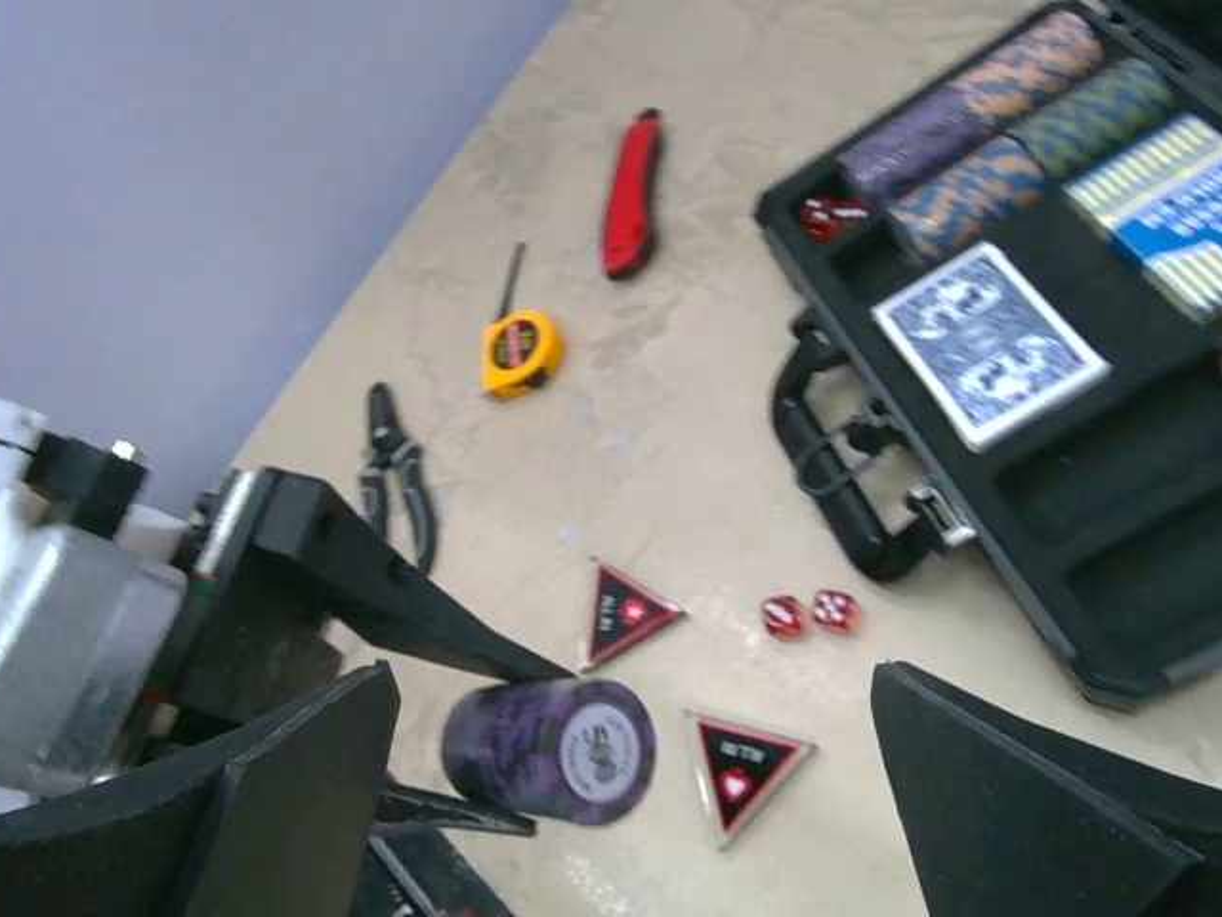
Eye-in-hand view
distance the yellow tape measure at <520, 346> and the blue card deck at <986, 344>
No need to be exact. 31cm.
Confirm or deny: the blue card deck at <986, 344> is wider than 4cm. Yes.
Ranking the boxed deck at <1209, 211> and the yellow tape measure at <520, 346> by distance from the camera, which comes out farther? The yellow tape measure.
Say the depth of the blue card deck at <986, 344>. No need to be exact. 39cm.
